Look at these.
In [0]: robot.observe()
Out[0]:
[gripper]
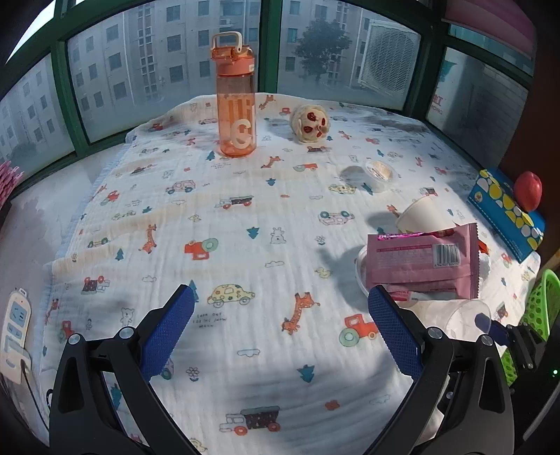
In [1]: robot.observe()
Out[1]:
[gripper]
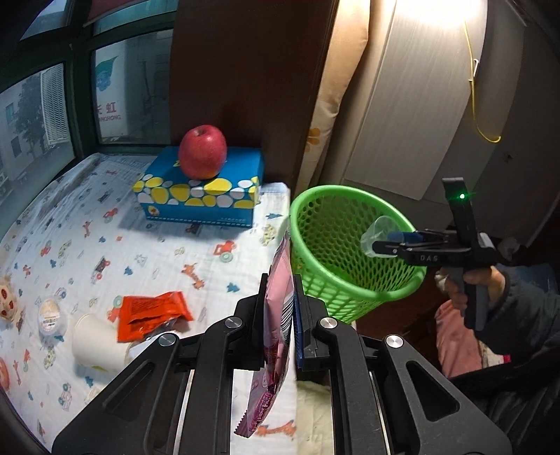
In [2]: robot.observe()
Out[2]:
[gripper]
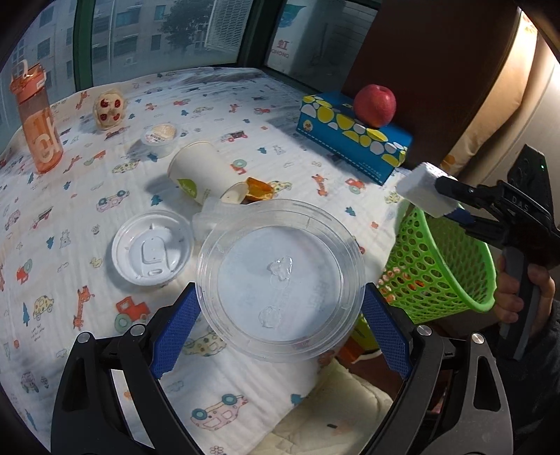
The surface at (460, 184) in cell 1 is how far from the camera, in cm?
17.7 centimeters
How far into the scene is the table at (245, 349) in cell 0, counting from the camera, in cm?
18.1 centimeters
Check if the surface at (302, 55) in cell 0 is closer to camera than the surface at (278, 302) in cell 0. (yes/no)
no
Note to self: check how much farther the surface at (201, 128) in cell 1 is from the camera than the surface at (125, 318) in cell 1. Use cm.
11.3 centimeters
